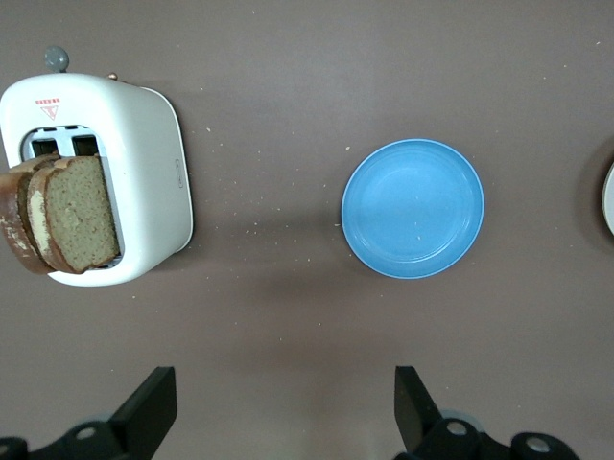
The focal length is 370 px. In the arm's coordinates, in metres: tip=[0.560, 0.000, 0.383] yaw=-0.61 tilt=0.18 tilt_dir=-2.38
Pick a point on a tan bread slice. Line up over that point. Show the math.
Tan bread slice: at (69, 206)
Where the gripper would land: (312, 205)
Offset right in the image: about -0.216 m
Offset up in the image: about 0.043 m
Image right, in the arm's axes = (cos(yaw), sin(yaw)) = (cos(-0.61), sin(-0.61)) = (0.820, -0.573)
Image up, in the arm's axes = (-sin(yaw), cos(yaw)) = (0.573, 0.820)
Move = offset right * image right + offset up * image up = -0.216 * (0.820, -0.573) + 0.043 * (0.573, 0.820) = (-0.152, 0.159) m
Target = tip + move = (0.560, 0.000) + (-0.152, 0.159) = (0.408, 0.159) m
Length of the move = sqrt((-0.152)^2 + 0.159^2) = 0.220 m
Lined up already (within 0.02 m)? 0.220 >= 0.02, so no
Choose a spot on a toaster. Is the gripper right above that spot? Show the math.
Toaster: at (71, 114)
Where the gripper would land: (312, 205)
Offset right in the image: about -0.230 m
Offset up in the image: about 0.126 m
Image right, in the arm's axes = (cos(yaw), sin(yaw)) = (cos(-0.61), sin(-0.61)) = (0.820, -0.573)
Image up, in the arm's axes = (-sin(yaw), cos(yaw)) = (0.573, 0.820)
Move = offset right * image right + offset up * image up = -0.230 * (0.820, -0.573) + 0.126 * (0.573, 0.820) = (-0.116, 0.235) m
Target = tip + move = (0.560, 0.000) + (-0.116, 0.235) = (0.444, 0.235) m
Length of the move = sqrt((-0.116)^2 + 0.235^2) = 0.262 m
Lined up (within 0.02 m)? 0.262 >= 0.02, so no
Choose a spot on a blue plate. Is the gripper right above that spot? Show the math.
Blue plate: at (413, 206)
Where the gripper would land: (312, 205)
Offset right in the image: about 0.145 m
Offset up in the image: about -0.003 m
Image right, in the arm's axes = (cos(yaw), sin(yaw)) = (cos(-0.61), sin(-0.61)) = (0.820, -0.573)
Image up, in the arm's axes = (-sin(yaw), cos(yaw)) = (0.573, 0.820)
Move = offset right * image right + offset up * image up = 0.145 * (0.820, -0.573) + (-0.003) * (0.573, 0.820) = (0.117, -0.086) m
Target = tip + move = (0.560, 0.000) + (0.117, -0.086) = (0.677, -0.086) m
Length of the move = sqrt(0.117^2 + (-0.086)^2) = 0.145 m
Lined up (within 0.02 m)? 0.145 >= 0.02, so no
